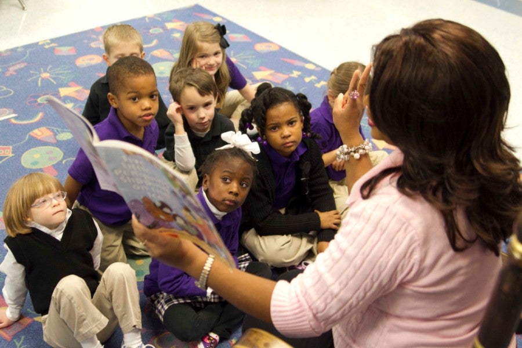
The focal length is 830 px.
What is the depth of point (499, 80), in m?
1.502
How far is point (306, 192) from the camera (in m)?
2.530
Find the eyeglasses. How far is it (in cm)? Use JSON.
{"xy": [50, 200], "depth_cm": 209.5}
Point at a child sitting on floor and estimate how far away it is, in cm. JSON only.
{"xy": [126, 129], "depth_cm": 231.8}
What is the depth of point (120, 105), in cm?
230.1
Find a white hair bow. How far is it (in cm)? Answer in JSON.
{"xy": [239, 142], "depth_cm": 227.8}
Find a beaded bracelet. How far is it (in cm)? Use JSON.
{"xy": [353, 151], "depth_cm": 188.9}
